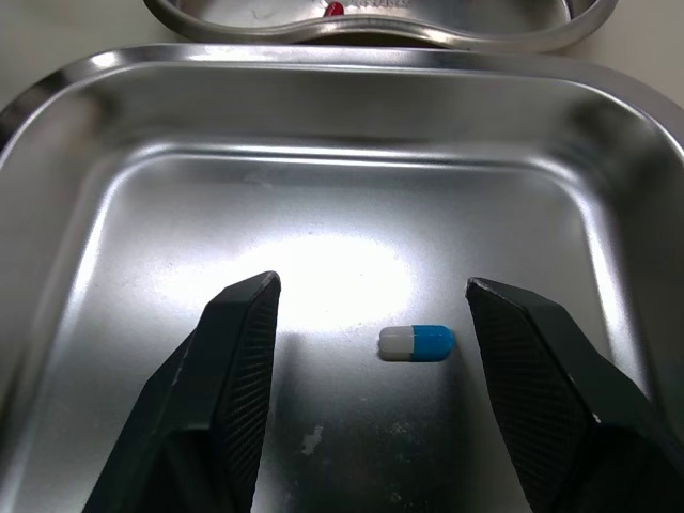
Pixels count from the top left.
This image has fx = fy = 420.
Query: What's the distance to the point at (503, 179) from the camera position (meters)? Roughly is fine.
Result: It's about 0.14 meters away.
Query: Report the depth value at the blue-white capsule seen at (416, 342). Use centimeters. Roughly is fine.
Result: About 11 centimeters from the camera.
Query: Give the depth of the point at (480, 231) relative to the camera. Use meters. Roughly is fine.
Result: Approximately 0.13 meters.
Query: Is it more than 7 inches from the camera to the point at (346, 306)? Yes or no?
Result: No.
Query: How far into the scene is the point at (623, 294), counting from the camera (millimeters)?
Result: Its depth is about 120 millimeters.
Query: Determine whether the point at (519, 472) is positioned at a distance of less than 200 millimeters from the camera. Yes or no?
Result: Yes.
